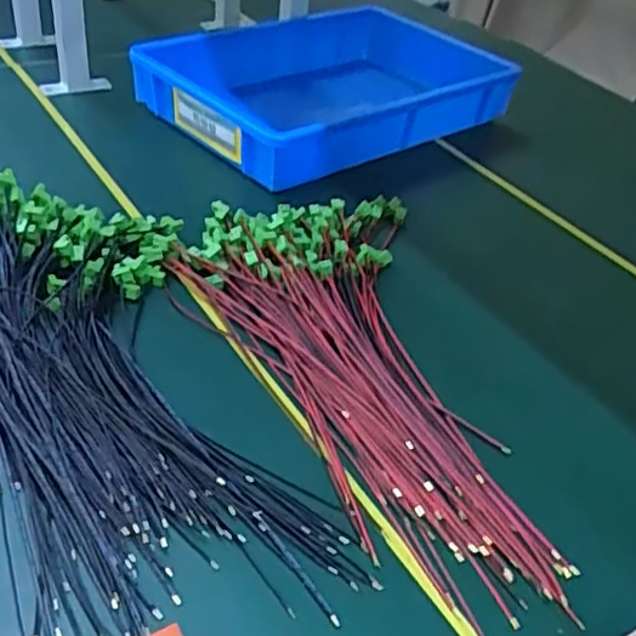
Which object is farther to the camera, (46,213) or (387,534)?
(46,213)

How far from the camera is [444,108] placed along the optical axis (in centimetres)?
96.1

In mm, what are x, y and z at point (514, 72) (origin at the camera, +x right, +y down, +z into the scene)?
(252, -316, 989)

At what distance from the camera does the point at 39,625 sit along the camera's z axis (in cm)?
41.0

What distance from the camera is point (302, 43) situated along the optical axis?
1.083m

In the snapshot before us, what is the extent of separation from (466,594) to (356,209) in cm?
41.7

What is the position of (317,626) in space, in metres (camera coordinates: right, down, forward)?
(0.000, 0.180, 0.433)

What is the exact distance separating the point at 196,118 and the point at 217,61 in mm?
139

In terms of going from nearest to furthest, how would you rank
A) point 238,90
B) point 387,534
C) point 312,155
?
point 387,534
point 312,155
point 238,90

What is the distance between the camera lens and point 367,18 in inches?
43.57

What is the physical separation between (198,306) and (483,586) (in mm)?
322

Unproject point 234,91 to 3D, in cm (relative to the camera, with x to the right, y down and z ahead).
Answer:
(-11.2, -30.3, 101.7)

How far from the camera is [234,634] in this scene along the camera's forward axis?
426mm

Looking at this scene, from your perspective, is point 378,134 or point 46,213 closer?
point 46,213

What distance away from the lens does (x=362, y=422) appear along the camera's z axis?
558 mm

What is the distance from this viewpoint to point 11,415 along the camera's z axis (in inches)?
20.13

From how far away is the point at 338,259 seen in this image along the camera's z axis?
0.713 m

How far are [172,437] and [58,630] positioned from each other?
0.149m

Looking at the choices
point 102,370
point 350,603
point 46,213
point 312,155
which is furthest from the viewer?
point 312,155

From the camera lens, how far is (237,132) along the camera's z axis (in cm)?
80.4

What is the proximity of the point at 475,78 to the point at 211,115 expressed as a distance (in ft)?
1.135

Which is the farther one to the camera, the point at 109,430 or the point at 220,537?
the point at 109,430

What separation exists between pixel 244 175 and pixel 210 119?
0.078 meters
